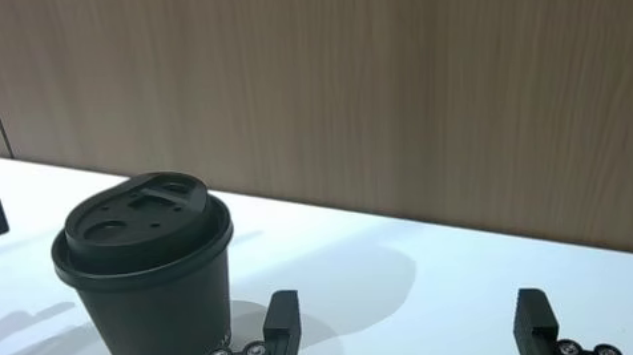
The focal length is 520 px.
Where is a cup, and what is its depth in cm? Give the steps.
Position in the image: (148, 275)
Endpoints: (94, 321), (233, 228)
Apparent size = √((233 - 94)² + (321 - 228)²) = 167 px
Physical size ≈ 8.2 cm
Depth = focal length · physical size / apparent size = 520 · 8.2 / 167 = 25.5 cm
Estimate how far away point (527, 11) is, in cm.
35.5
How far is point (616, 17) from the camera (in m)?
0.339
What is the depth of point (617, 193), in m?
0.391
